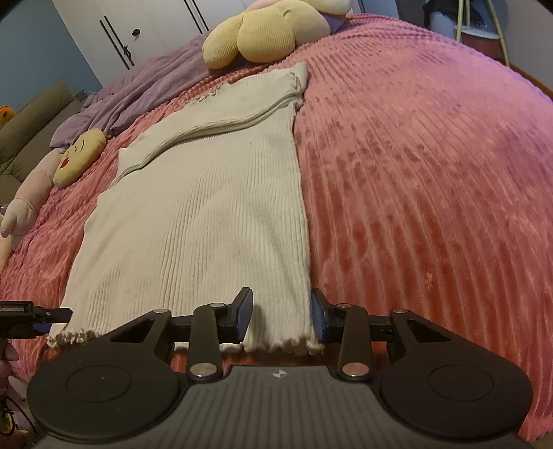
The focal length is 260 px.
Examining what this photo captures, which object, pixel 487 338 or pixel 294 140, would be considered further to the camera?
pixel 294 140

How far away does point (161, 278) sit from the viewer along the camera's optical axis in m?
0.214

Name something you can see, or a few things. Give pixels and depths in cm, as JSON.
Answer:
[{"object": "purple throw", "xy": [138, 90], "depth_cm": 76.6}, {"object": "yellow flower pillow", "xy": [266, 31], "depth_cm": 52.1}, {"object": "small yellow face cushion", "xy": [81, 155], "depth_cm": 64.7}]

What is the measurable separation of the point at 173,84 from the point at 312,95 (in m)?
0.616

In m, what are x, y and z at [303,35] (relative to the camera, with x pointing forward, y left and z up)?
(0.556, -0.066, 0.550)

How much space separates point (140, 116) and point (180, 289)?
30.91 inches

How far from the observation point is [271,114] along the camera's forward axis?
0.334 metres

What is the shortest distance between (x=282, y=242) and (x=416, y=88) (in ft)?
0.923

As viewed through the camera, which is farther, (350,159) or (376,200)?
(350,159)

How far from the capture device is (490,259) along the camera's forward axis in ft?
0.410

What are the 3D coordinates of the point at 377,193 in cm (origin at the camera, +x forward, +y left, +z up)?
(18.5, -7.5, 3.1)

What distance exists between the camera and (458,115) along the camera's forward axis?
0.206m

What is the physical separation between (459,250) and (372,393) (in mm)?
130

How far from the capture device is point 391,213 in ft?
0.557

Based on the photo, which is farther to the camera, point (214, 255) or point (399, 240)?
point (214, 255)

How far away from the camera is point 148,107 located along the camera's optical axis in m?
0.730

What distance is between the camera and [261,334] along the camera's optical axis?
0.152 meters

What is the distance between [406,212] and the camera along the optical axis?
165 millimetres
